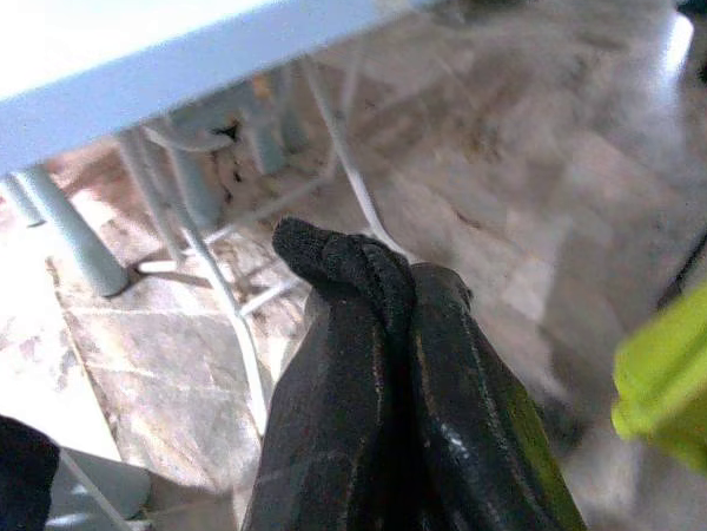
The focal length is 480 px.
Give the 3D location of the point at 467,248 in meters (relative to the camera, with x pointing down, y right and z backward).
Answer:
(-0.038, 0.249, -1.056)

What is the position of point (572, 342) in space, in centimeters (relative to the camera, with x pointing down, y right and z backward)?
(14.2, 40.3, -89.0)

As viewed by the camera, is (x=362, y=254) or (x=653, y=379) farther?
(x=653, y=379)

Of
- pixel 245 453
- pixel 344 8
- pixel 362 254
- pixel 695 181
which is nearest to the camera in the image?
pixel 362 254

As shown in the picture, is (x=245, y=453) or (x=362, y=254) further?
(x=245, y=453)

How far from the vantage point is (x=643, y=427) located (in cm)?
45.3

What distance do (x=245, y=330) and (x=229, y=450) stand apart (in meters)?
0.208

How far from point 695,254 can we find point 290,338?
2.464 ft

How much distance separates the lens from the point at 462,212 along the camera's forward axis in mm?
1127

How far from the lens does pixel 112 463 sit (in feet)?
2.457

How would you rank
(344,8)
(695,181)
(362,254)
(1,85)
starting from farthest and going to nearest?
(695,181) → (344,8) → (1,85) → (362,254)

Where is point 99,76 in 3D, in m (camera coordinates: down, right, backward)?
(-0.099, -0.133, -0.248)

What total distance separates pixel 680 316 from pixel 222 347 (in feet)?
2.569

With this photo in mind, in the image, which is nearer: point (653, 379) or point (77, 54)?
point (77, 54)

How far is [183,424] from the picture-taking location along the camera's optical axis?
0.878m

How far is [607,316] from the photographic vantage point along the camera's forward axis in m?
0.913

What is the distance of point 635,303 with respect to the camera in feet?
3.029

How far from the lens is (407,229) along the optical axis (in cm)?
111.1

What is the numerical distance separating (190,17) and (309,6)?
0.242 feet

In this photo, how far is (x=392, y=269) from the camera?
78 mm

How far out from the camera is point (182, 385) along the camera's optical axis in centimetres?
92.3

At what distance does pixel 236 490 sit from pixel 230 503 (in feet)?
0.068

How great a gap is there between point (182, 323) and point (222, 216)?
0.311 metres
